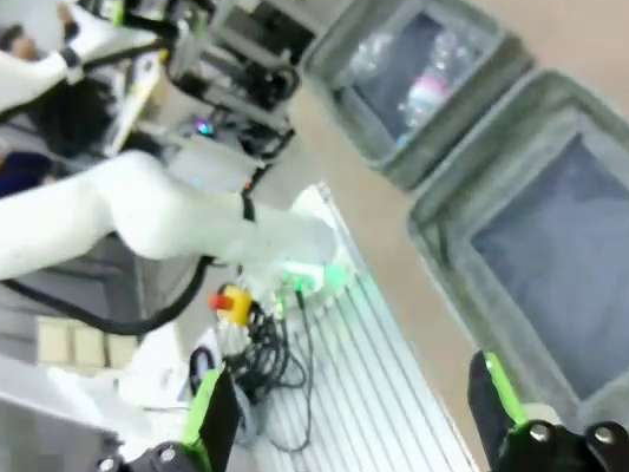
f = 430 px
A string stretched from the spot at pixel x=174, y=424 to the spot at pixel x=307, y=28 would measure 73.8 inches.
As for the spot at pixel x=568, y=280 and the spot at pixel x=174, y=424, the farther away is the spot at pixel x=174, y=424.
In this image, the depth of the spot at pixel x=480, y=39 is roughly 18.9 inches.
